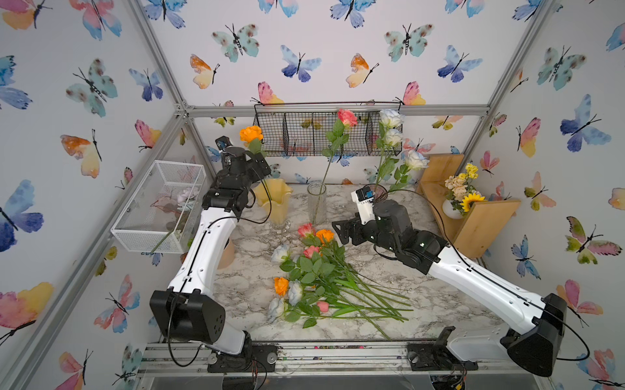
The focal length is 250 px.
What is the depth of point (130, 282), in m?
0.727
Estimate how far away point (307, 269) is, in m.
0.868
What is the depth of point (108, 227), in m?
0.588
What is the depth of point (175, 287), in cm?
42.3
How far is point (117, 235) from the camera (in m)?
0.598
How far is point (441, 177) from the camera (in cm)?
111.8
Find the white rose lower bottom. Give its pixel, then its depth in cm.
(275, 308), 79.6 cm
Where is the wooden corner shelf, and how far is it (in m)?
(462, 234), 0.859 m
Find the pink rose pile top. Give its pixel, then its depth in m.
(305, 228), 0.983 m
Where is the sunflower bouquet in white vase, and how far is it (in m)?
(457, 188), 0.885 m
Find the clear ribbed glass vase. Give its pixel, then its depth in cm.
(316, 191), 98.2 cm
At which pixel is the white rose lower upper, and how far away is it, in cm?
(295, 291), 83.5 cm
